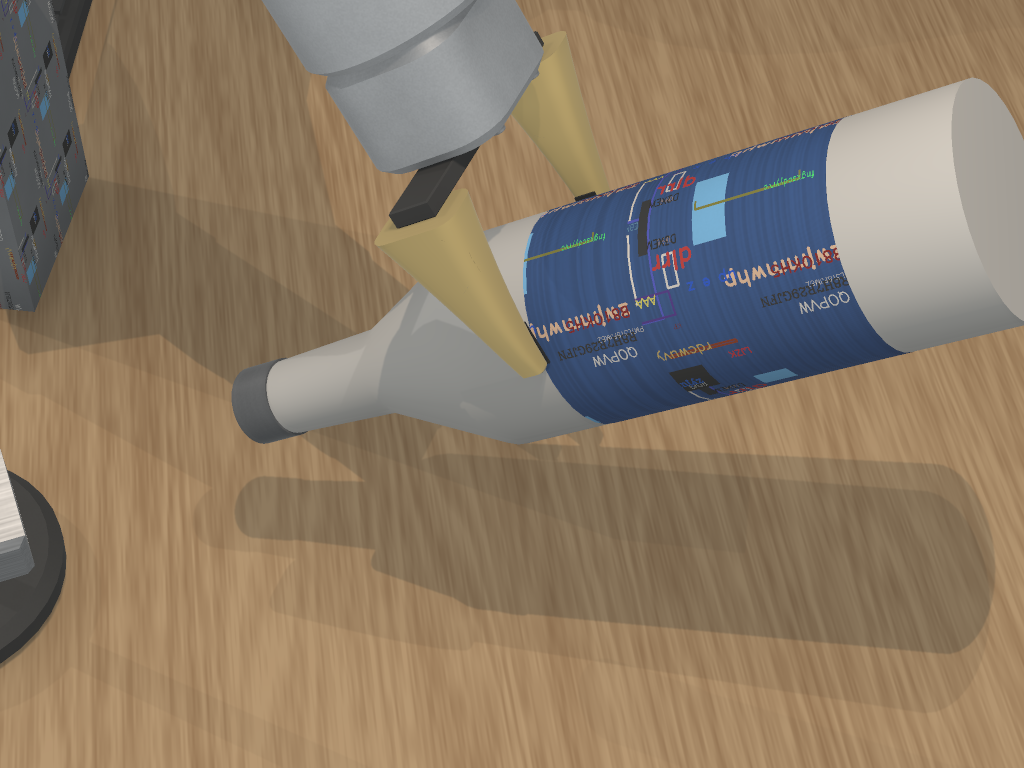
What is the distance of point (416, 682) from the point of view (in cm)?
77.6

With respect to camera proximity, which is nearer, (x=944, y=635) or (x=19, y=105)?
(x=944, y=635)

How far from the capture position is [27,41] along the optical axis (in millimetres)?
860

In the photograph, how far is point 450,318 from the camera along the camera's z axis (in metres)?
0.653

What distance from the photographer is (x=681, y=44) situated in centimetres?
103.9

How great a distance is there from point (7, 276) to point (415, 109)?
0.357 metres

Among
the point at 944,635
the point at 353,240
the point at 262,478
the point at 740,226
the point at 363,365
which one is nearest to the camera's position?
the point at 740,226

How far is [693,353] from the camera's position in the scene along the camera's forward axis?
613 millimetres

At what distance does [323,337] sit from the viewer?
2.947 feet

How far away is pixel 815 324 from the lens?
59.1 centimetres

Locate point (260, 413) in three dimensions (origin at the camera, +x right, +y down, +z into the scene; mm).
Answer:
(-94, 11, 730)

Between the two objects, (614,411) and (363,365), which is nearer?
(614,411)

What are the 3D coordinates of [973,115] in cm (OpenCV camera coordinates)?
(13.7, -8.0, 58.0)

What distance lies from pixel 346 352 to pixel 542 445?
170 millimetres

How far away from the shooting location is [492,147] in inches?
38.76

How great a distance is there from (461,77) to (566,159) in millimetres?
94

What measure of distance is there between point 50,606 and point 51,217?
21.3cm
